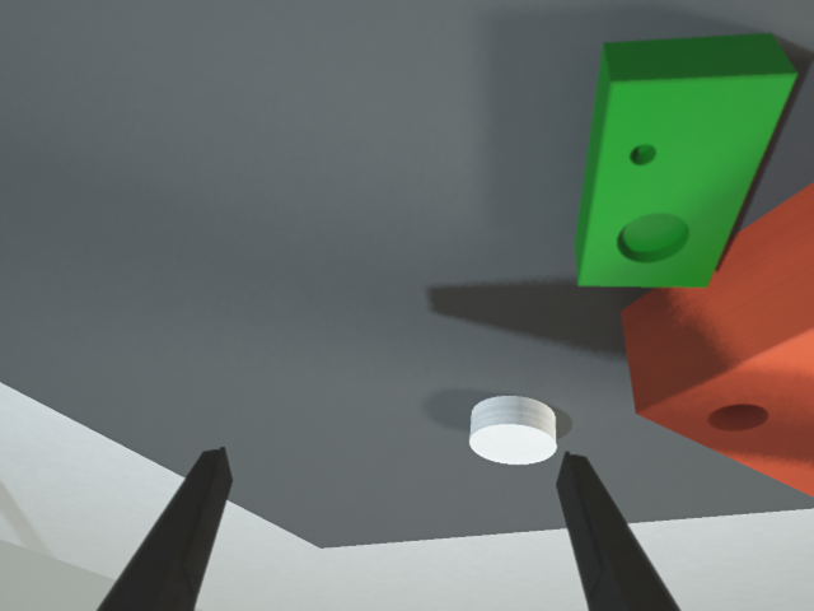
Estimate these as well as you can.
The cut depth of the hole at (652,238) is 0.4 cm.
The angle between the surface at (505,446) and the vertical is 90°.
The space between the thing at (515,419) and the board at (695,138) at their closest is 9.0 cm.
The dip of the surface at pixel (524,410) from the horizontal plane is 90°.
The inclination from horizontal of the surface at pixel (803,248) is 90°.
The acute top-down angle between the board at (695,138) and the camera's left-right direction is 83°.
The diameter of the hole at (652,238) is 1.7 cm.
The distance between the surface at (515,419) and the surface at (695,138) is 14.1 cm.
